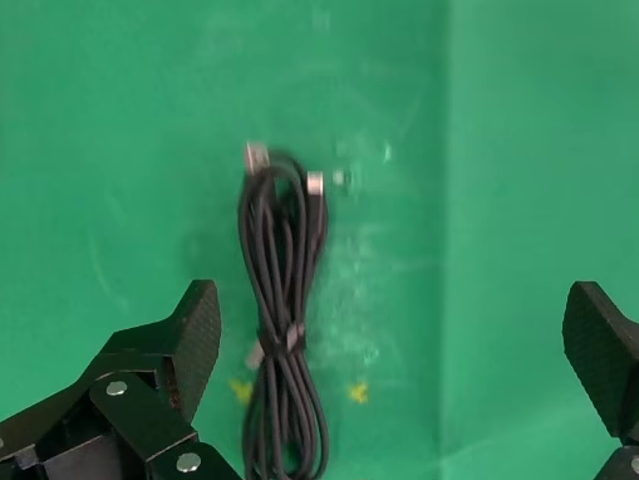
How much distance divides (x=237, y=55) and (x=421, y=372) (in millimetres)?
184

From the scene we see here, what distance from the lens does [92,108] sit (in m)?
0.278

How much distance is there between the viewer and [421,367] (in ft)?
0.933

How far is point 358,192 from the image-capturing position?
0.896 feet

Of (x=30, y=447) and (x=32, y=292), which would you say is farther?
(x=32, y=292)

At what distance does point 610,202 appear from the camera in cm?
26.4

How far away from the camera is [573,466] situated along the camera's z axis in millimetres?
288

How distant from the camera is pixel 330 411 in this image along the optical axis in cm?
29.3

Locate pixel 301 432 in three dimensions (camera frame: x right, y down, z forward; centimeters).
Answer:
(-0.9, 10.3, 28.9)

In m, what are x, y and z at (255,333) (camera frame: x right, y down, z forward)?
(-0.033, 0.049, 0.288)

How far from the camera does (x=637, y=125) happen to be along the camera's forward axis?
258mm

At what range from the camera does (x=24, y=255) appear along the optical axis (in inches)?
11.49

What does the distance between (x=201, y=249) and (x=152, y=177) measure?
43mm

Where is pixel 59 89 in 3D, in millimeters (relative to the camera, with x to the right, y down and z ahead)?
(-126, -73, 278)

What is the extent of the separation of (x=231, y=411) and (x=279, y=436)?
3.0 centimetres

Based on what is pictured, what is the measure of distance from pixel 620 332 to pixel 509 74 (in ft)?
0.564

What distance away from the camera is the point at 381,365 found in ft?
0.939

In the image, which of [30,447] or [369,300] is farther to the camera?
[369,300]

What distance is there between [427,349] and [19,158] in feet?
0.747

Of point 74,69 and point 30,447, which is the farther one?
point 74,69

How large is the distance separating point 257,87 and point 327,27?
0.143 feet
